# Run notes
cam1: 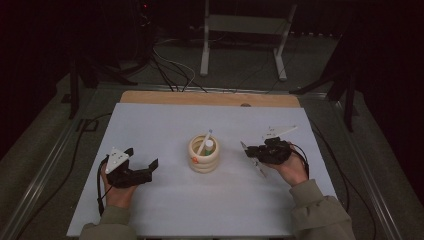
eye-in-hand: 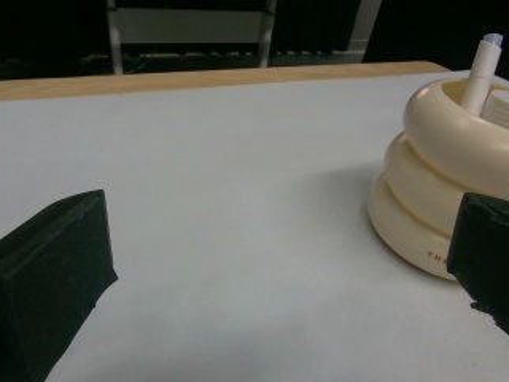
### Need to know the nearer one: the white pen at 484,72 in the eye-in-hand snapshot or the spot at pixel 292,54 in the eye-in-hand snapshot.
the white pen at 484,72 in the eye-in-hand snapshot

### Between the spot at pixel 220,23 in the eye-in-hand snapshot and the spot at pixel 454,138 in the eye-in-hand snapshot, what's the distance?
175.9 centimetres

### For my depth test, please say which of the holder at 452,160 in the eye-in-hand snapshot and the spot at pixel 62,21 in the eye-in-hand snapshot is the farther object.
the spot at pixel 62,21 in the eye-in-hand snapshot

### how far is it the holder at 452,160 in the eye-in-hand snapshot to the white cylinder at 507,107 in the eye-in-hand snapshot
5.8 centimetres

